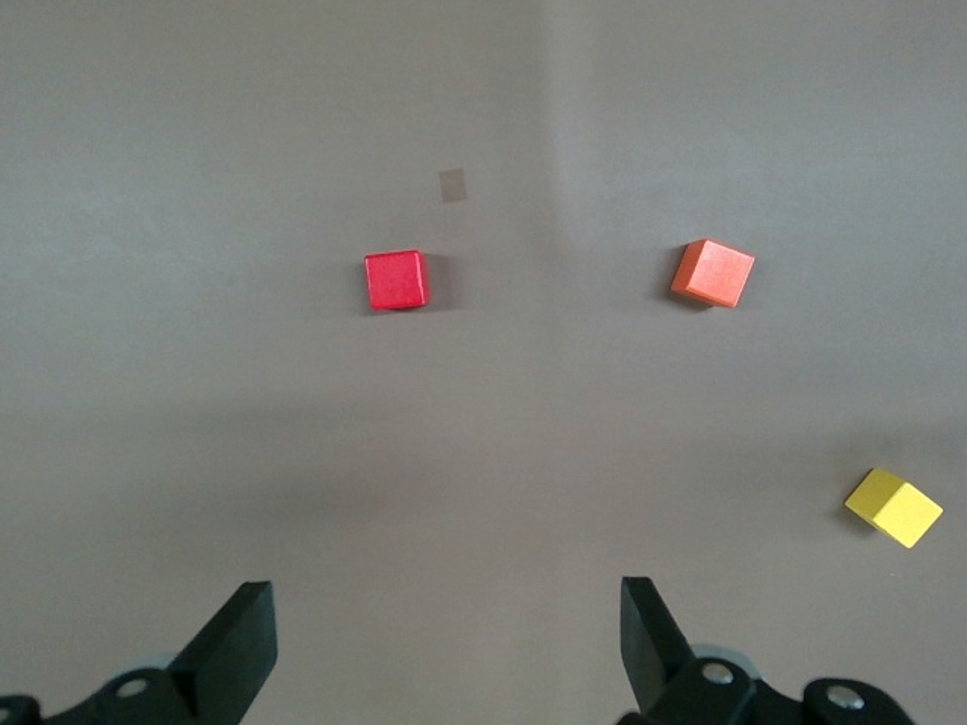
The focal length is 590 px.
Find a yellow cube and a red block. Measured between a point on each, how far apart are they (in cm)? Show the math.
Yellow cube: pixel (893, 506), depth ≈ 55.9 cm
Red block: pixel (395, 280), depth ≈ 52.6 cm
Gap across the image ≈ 52.0 cm
Depth gap = 55.9 - 52.6 = 3.3 cm
Distance = √(gap across the image² + depth gap²) = √(52.0² + 3.3²) = 52.1 cm
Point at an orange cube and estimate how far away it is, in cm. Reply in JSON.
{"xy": [712, 272], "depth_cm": 52.6}
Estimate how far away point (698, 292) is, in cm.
52.9
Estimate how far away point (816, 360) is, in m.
0.585
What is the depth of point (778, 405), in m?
0.591
